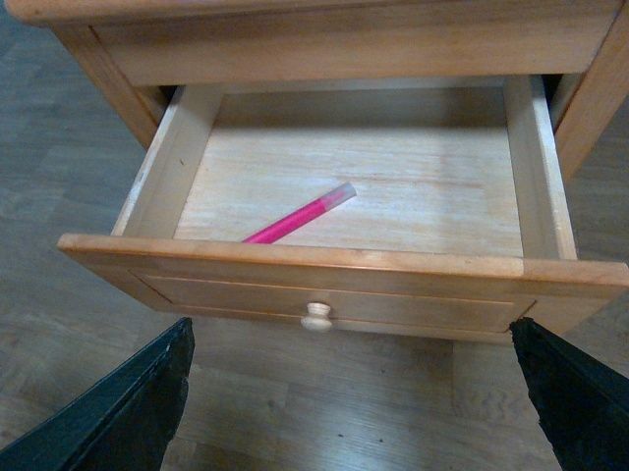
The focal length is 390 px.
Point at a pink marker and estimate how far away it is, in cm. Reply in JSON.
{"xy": [321, 205], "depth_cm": 37.9}
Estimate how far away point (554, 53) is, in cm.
27.0
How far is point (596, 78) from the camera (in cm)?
28.1
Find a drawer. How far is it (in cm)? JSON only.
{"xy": [450, 245], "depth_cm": 34.8}
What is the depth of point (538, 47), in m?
0.268
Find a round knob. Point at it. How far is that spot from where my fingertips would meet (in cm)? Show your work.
Where the fingertips would meet: at (345, 328), depth ≈ 10.0 cm
Round knob: at (317, 323), depth ≈ 28.8 cm
Ahead = object depth − fingertip depth = 28.8 − 10.0 = 18.8 cm
Right of the fingertips ≈ -0.6 cm
Down from the fingertips ≈ 3.8 cm
Straight-line distance = √(ahead² + right² + down²) = √(18.8² + (-0.6)² + 3.8²) = 19.2 cm
